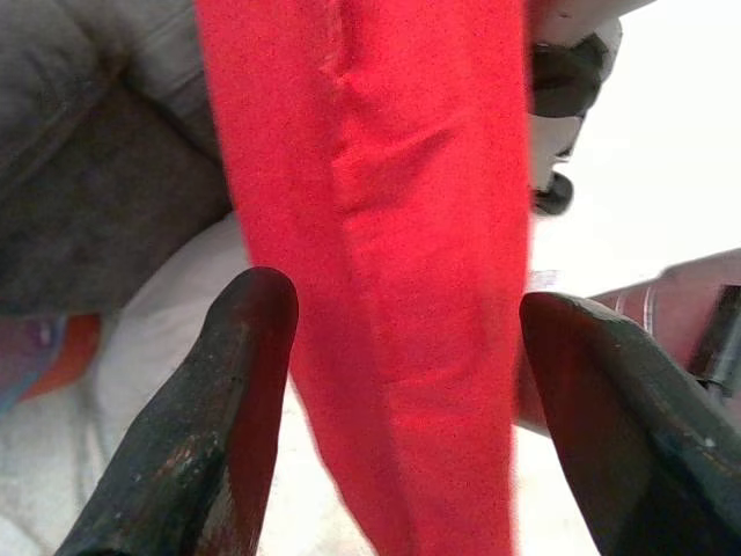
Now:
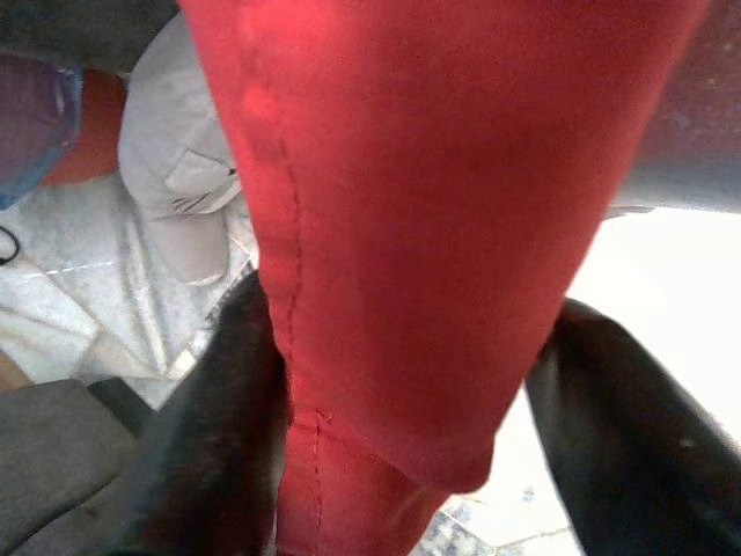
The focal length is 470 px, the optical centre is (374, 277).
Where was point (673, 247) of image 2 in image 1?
hidden
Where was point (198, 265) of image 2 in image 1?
hidden
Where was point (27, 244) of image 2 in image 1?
out of view
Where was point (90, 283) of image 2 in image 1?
[38, 500]
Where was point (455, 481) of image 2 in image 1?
on the gripper
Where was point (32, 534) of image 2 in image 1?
out of view
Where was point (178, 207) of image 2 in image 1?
hidden
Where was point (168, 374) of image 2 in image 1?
out of view
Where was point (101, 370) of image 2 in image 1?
out of view
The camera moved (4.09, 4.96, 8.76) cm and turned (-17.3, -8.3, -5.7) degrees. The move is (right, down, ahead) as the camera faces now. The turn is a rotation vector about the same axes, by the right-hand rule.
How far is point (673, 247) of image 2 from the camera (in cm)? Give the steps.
Match in image 1: hidden, so can't triangulate
Depth ≈ 56.6 cm
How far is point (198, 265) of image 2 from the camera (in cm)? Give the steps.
Match in image 1: hidden, so can't triangulate
Depth ≈ 67.1 cm
